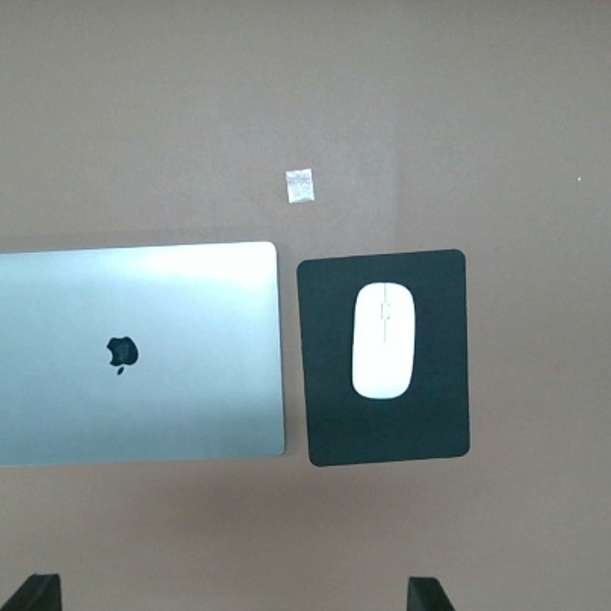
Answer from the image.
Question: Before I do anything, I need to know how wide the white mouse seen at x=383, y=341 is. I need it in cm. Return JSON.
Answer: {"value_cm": 5.9}

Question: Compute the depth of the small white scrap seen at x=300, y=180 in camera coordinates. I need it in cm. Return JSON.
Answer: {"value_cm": 55.5}

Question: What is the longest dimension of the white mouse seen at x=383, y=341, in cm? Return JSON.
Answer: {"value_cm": 11.4}

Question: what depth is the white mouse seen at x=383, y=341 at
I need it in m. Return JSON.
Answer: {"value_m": 0.576}

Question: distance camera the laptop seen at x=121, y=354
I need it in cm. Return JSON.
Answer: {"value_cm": 57.3}

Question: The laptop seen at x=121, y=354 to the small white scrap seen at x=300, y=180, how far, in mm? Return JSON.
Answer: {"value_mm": 240}

